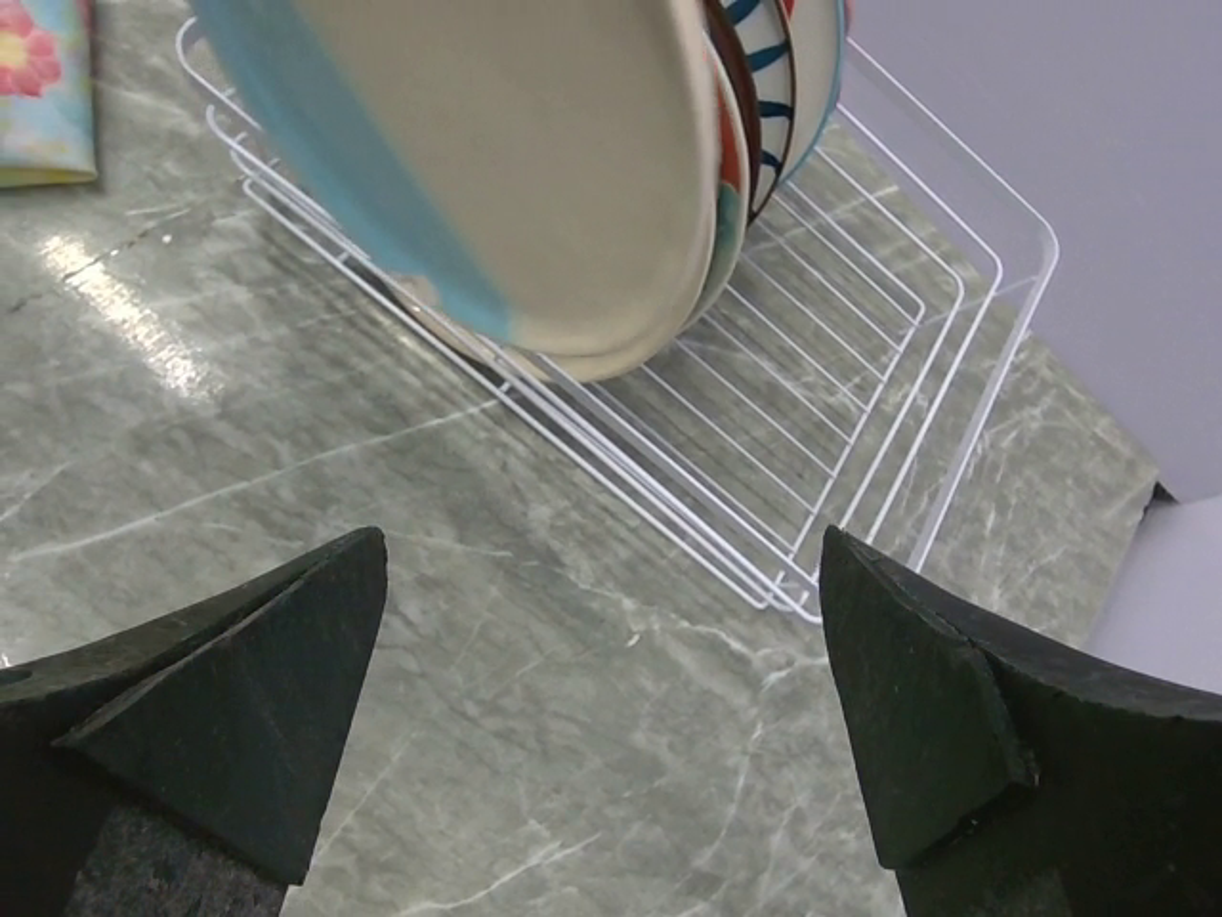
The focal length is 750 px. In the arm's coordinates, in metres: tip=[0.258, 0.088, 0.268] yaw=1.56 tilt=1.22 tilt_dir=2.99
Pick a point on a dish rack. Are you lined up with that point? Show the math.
Dish rack: pixel (829, 396)
Going straight down, the gripper lands at: (444, 644)
Error right in the picture ≈ 0.247 m
Error up in the picture ≈ 0.174 m
Picture right, in the arm's axes = (cos(yaw), sin(yaw)) = (cos(1.56), sin(1.56)) = (0.011, 1.000)
Picture up, in the arm's axes = (-sin(yaw), cos(yaw)) = (-1.000, 0.011)
Move = error right × picture right + error up × picture up = 0.247 × (0.011, 1.000) + 0.174 × (-1.000, 0.011) = (-0.171, 0.249) m
New position = tip + move = (0.258, 0.088) + (-0.171, 0.249) = (0.087, 0.337) m
Distance to move = √((-0.171)² + 0.249²) = 0.302 m
Lined up (within 0.02 m)? 0.302 ≥ 0.02, so no
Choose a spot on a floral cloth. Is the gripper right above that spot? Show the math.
Floral cloth: pixel (44, 33)
Going straight down, the gripper lands at: (444, 644)
Error right in the picture ≈ -0.221 m
Error up in the picture ≈ 0.286 m
Picture right, in the arm's axes = (cos(yaw), sin(yaw)) = (cos(1.56), sin(1.56)) = (0.011, 1.000)
Picture up, in the arm's axes = (-sin(yaw), cos(yaw)) = (-1.000, 0.011)
Move = error right × picture right + error up × picture up = -0.221 × (0.011, 1.000) + 0.286 × (-1.000, 0.011) = (-0.288, -0.218) m
New position = tip + move = (0.258, 0.088) + (-0.288, -0.218) = (-0.030, -0.130) m
Distance to move = √((-0.288)² + (-0.218)²) = 0.361 m
Lined up (within 0.02 m)? 0.361 ≥ 0.02, so no
